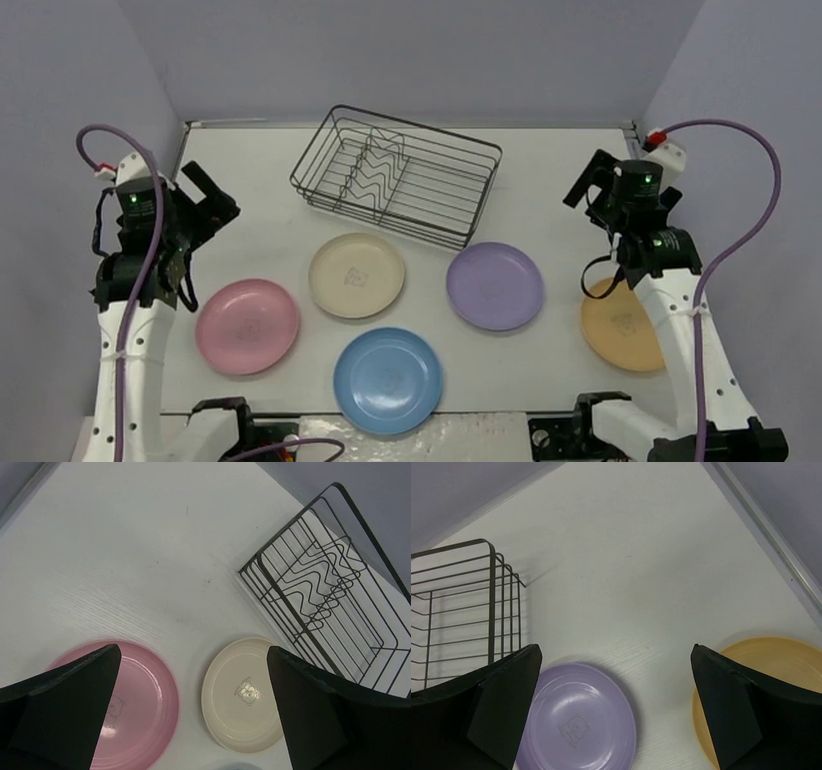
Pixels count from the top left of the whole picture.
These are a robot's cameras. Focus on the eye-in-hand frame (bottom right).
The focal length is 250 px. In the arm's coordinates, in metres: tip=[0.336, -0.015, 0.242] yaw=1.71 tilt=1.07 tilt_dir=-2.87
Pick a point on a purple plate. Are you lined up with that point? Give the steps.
Purple plate: at (581, 719)
Spot straight below the gripper: (654, 660)
Offset right in the picture ≈ -0.112 m
Offset up in the picture ≈ -0.087 m
Picture right, in the arm's axes = (cos(yaw), sin(yaw)) = (cos(1.71), sin(1.71)) = (-0.139, 0.990)
Picture up, in the arm's axes = (-sin(yaw), cos(yaw)) = (-0.990, -0.139)
Move = offset right × picture right + offset up × picture up = -0.112 × (-0.139, 0.990) + (-0.087) × (-0.990, -0.139) = (0.102, -0.099) m
New position = tip + move = (0.336, -0.015) + (0.102, -0.099) = (0.438, -0.114) m
Distance to move = √(0.102² + (-0.099)²) = 0.142 m
Lined up (within 0.02 m)? 0.142 ≥ 0.02, so no
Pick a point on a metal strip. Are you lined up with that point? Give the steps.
Metal strip: at (771, 532)
Spot straight below the gripper: (654, 660)
Offset right in the picture ≈ 0.182 m
Offset up in the picture ≈ 0.190 m
Picture right, in the arm's axes = (cos(yaw), sin(yaw)) = (cos(1.71), sin(1.71)) = (-0.139, 0.990)
Picture up, in the arm's axes = (-sin(yaw), cos(yaw)) = (-0.990, -0.139)
Move = offset right × picture right + offset up × picture up = 0.182 × (-0.139, 0.990) + 0.190 × (-0.990, -0.139) = (-0.213, 0.154) m
New position = tip + move = (0.336, -0.015) + (-0.213, 0.154) = (0.123, 0.139) m
Distance to move = √((-0.213)² + 0.154²) = 0.263 m
Lined up (within 0.02 m)? 0.263 ≥ 0.02, so no
